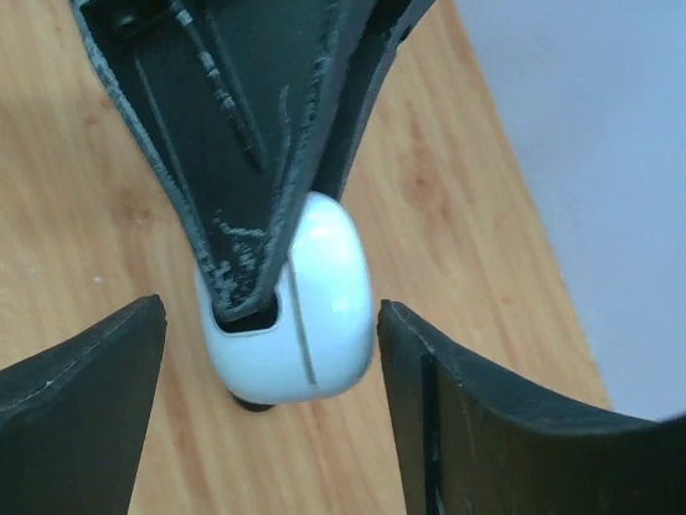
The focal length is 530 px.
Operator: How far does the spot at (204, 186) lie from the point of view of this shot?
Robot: Around 0.123 meters.
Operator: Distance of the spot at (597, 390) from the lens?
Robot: Around 0.579 meters.
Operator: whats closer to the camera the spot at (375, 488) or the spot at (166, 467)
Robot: The spot at (166, 467).
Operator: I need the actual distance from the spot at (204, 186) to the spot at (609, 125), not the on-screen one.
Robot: Around 0.514 meters.
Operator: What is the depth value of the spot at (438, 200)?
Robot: Around 0.533 meters.
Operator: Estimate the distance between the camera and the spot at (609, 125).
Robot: Around 0.534 meters.
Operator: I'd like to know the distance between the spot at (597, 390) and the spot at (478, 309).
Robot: Around 0.171 meters.
